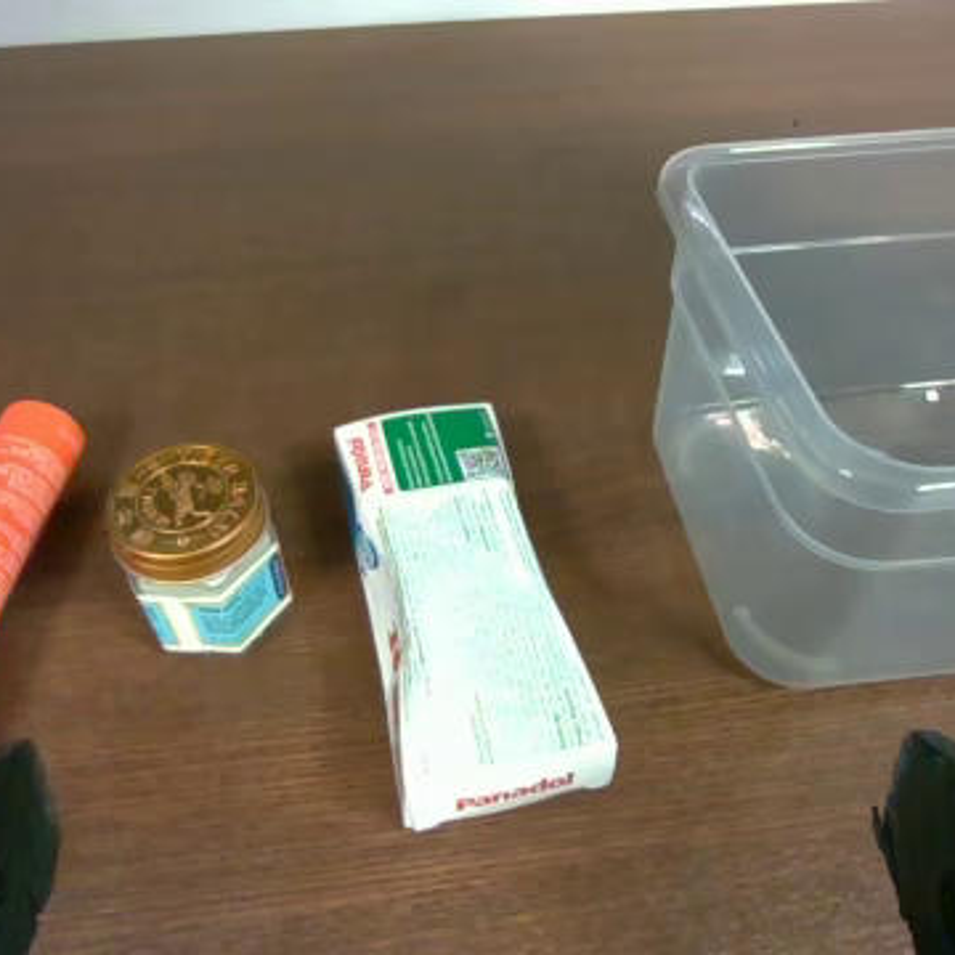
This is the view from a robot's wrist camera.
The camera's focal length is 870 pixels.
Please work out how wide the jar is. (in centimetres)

3.8

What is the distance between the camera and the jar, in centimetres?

21.5

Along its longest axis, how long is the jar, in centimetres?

5.9

